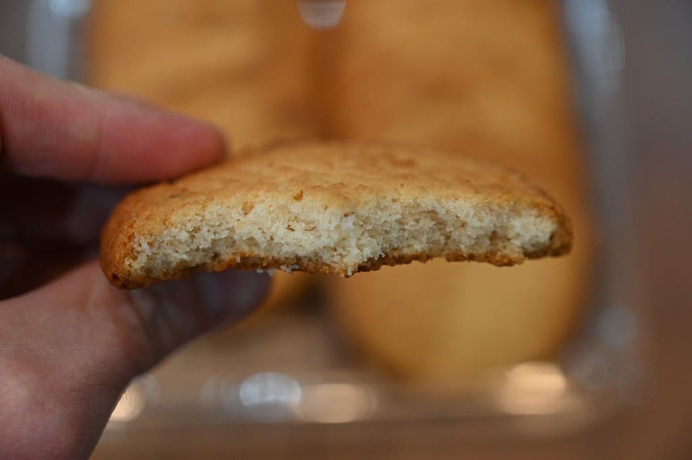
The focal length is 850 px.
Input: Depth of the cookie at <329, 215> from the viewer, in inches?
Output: Estimated at 4.5in.
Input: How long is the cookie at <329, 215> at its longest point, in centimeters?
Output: About 6.3cm.
